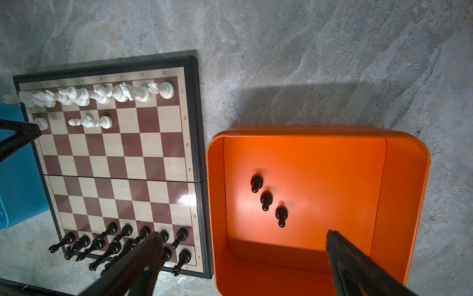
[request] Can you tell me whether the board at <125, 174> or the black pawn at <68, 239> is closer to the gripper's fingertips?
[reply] board
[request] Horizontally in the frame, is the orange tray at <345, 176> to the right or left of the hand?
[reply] right
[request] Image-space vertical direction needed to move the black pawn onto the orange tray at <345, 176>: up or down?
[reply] up
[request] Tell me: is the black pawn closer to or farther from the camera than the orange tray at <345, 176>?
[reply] farther
